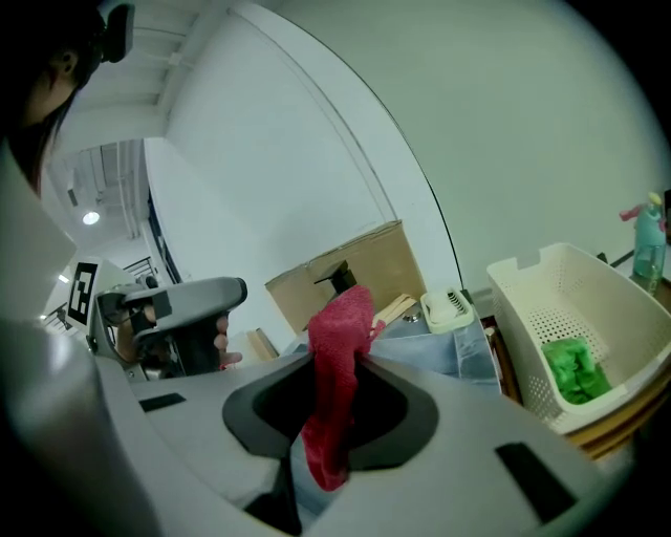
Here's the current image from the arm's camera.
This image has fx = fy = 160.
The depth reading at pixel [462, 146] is 34.1 cm.
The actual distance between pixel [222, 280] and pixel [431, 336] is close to 32.6 cm.
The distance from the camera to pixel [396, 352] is 30.9 cm.
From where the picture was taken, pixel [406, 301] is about 36.5 cm away.
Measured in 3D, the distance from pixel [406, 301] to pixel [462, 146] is 52.6 cm.
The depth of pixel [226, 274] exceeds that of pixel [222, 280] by 74.7 cm.
